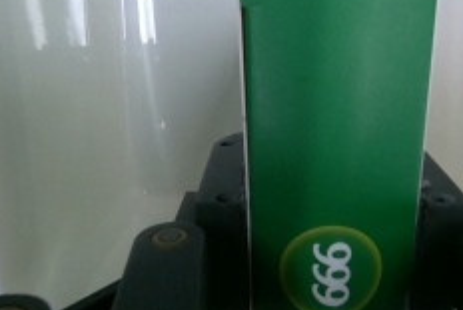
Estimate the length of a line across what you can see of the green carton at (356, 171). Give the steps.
True span ≈ 2.7 cm
Edges: (248, 171), (420, 171)
Apparent span = 420 - 248 = 172 px
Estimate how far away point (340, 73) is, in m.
0.064
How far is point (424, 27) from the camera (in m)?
0.062
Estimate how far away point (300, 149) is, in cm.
6.7
